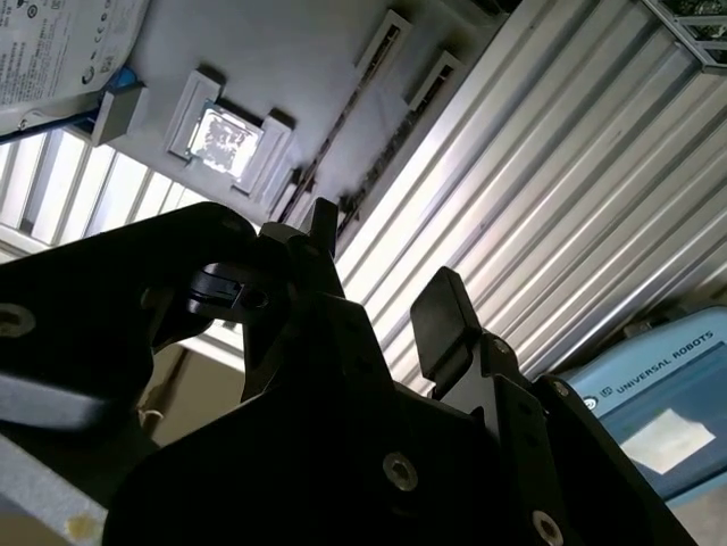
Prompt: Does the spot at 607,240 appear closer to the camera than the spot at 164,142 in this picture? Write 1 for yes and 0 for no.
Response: 0

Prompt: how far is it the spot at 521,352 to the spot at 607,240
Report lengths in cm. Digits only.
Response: 11.4

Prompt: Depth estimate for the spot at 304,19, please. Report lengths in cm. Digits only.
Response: 25.0

